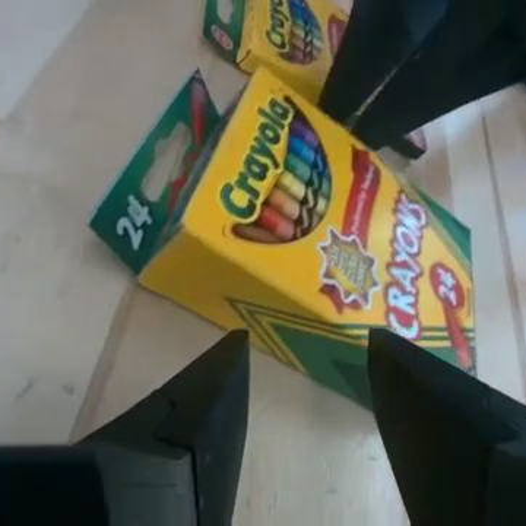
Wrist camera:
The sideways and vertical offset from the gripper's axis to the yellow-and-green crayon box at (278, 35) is one centimetre to the left and eight centimetres up.
